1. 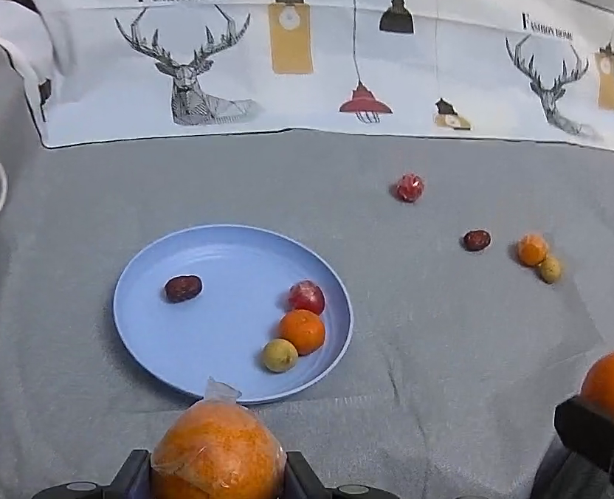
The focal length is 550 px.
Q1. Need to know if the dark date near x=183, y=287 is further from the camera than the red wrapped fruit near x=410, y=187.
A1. No.

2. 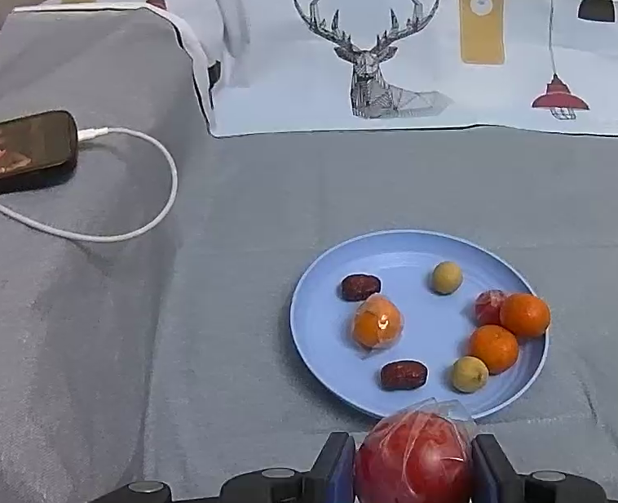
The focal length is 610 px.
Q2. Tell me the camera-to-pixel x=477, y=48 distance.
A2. I'd say 0.749 m.

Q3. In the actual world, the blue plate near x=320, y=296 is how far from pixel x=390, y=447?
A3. I'd say 0.355 m.

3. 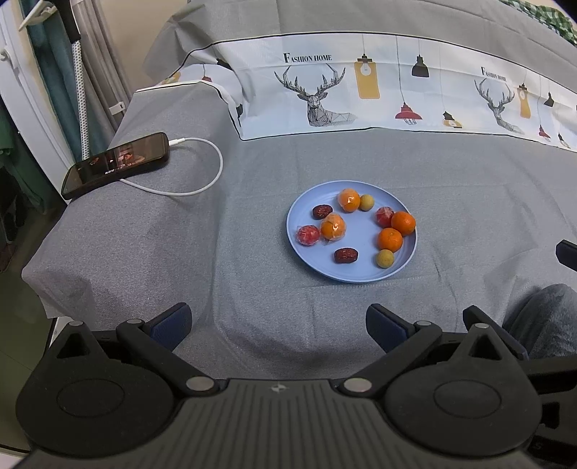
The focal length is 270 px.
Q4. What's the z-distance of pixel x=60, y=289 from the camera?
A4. The camera is 0.214 m from pixel x=60, y=289.

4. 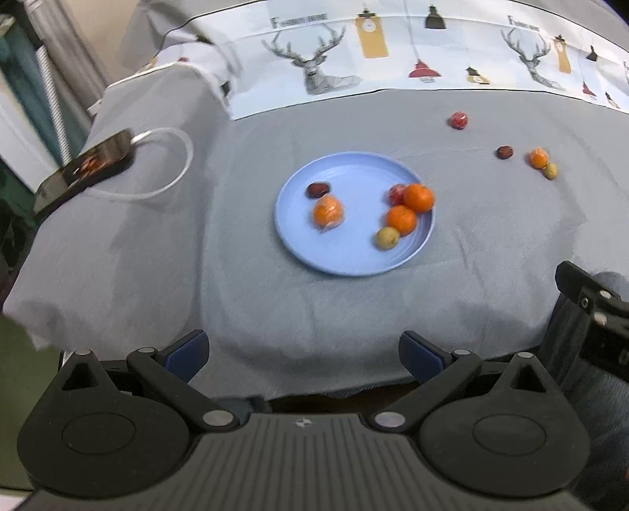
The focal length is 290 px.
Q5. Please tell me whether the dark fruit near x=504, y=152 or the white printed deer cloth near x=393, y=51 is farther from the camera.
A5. The white printed deer cloth, I'd say.

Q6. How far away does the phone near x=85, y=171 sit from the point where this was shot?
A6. Around 0.259 m.

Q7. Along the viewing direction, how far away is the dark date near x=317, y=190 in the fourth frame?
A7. Somewhere near 0.380 m.

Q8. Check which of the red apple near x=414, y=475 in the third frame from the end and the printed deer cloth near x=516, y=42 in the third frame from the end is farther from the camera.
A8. The printed deer cloth, I'd say.

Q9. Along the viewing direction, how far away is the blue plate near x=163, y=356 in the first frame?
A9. Looks like 0.417 m.

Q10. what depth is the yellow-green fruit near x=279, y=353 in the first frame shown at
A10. It's roughly 0.418 m from the lens.

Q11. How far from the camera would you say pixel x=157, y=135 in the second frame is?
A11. About 0.504 m.

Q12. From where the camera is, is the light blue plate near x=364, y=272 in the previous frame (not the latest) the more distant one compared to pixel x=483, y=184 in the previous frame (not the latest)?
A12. No.

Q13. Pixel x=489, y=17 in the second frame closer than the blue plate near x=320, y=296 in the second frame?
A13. No.

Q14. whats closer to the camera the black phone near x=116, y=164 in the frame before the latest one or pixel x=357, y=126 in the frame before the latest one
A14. The black phone near x=116, y=164 in the frame before the latest one sits closer.

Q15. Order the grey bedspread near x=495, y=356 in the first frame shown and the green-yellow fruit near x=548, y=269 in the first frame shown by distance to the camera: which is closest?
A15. Looks like the grey bedspread.

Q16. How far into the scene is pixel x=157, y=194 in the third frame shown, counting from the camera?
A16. That's 0.288 m.

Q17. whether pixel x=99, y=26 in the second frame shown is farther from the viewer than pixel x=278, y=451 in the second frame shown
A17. Yes.

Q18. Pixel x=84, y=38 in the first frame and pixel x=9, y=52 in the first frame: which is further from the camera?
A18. The more distant is pixel x=84, y=38 in the first frame.

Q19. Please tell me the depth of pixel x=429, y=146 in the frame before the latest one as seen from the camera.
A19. It's roughly 0.533 m from the lens.

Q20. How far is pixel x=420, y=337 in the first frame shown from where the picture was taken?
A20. I'd estimate 0.481 m.

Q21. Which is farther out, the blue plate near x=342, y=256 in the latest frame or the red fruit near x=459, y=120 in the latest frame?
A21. It would be the red fruit.

